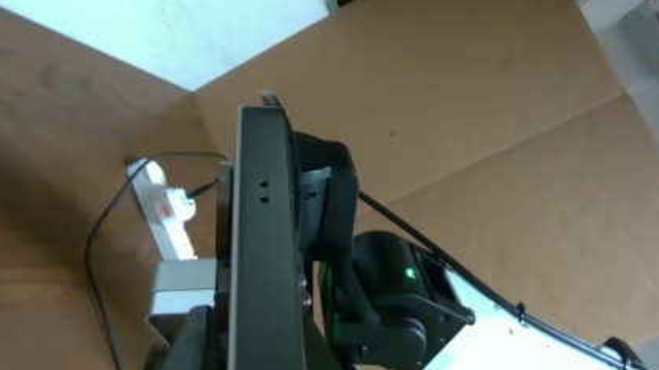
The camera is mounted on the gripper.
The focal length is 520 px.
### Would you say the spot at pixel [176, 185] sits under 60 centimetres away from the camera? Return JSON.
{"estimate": false}

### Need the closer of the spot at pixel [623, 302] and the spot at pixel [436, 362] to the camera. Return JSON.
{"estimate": "spot at pixel [436, 362]"}

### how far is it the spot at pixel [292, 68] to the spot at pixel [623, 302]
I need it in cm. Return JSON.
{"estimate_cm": 73.6}

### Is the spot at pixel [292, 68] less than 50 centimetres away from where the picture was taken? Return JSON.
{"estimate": false}

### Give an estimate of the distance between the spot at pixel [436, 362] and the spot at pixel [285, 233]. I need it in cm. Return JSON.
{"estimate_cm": 27.0}

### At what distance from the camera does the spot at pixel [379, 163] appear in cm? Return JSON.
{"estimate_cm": 102.4}

